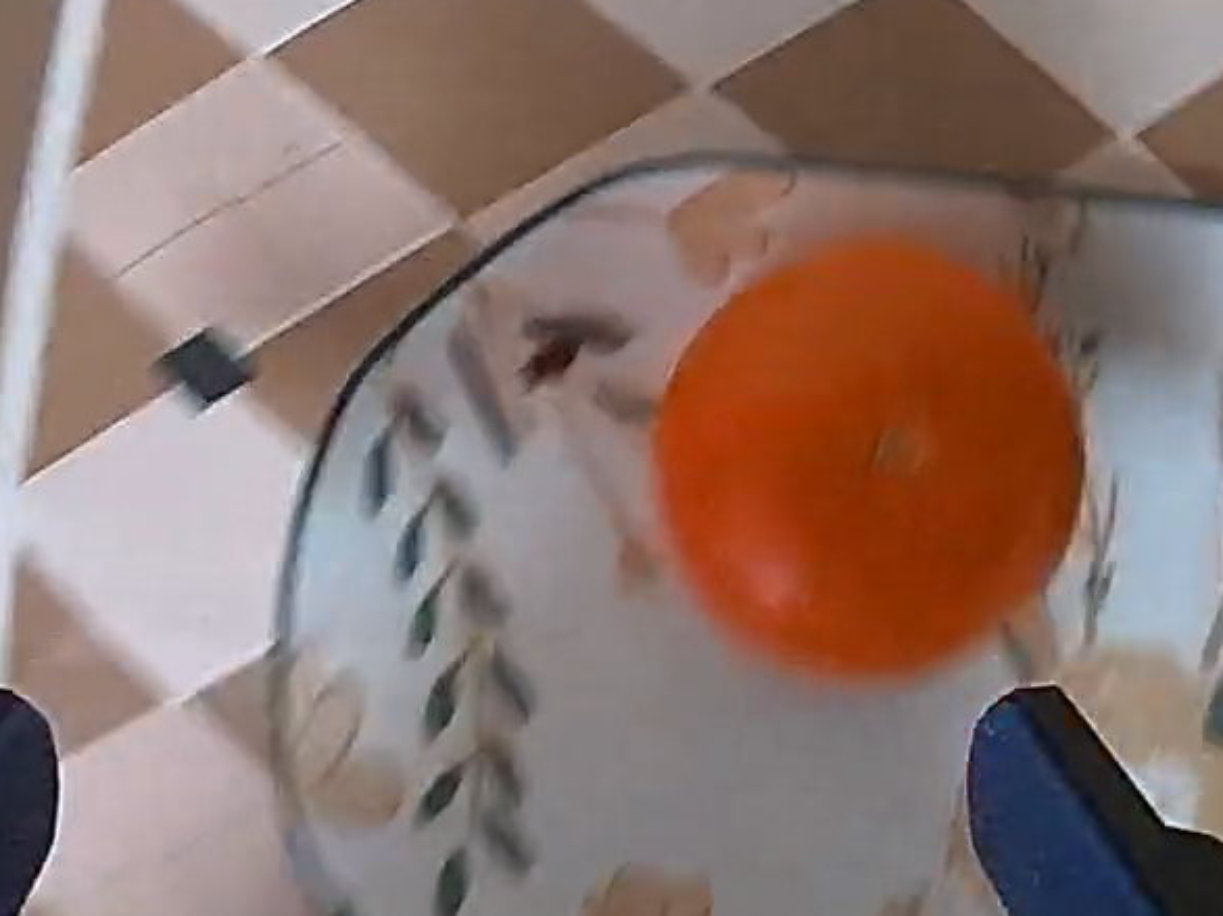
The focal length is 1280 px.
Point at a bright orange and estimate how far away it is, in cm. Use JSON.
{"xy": [873, 466], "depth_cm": 16.2}
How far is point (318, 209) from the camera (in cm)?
23.3
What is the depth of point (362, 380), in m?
0.20
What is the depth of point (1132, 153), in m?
0.23
